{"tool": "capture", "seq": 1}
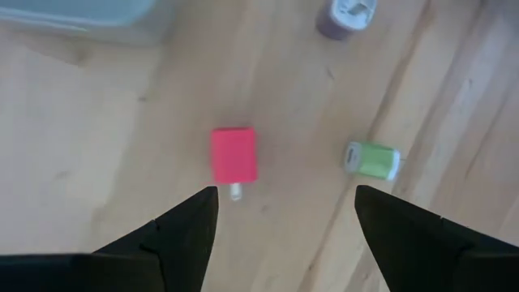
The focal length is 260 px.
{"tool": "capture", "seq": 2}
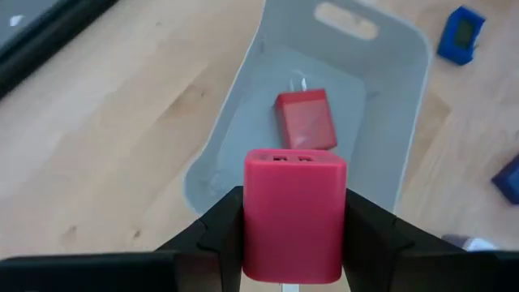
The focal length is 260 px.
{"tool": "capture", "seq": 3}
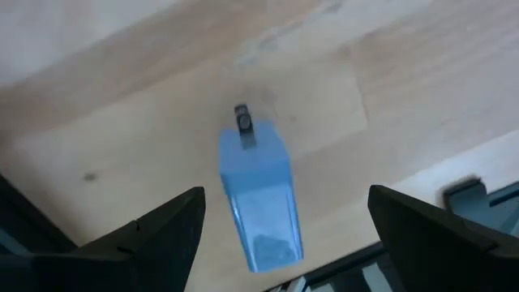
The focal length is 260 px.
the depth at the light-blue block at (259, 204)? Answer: 113mm.
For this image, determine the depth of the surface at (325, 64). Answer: 137mm.
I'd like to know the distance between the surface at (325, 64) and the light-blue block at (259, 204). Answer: 79mm.
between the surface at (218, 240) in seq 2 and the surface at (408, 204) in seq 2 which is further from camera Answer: The surface at (408, 204) in seq 2.
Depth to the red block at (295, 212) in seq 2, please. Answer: 79mm.
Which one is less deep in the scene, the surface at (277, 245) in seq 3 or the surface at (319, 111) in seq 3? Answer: The surface at (277, 245) in seq 3.
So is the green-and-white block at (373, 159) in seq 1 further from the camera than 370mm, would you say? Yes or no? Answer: No.
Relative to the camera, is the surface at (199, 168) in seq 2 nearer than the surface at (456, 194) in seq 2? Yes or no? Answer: Yes.
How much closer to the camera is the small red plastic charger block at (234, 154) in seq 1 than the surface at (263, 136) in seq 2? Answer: 65mm.
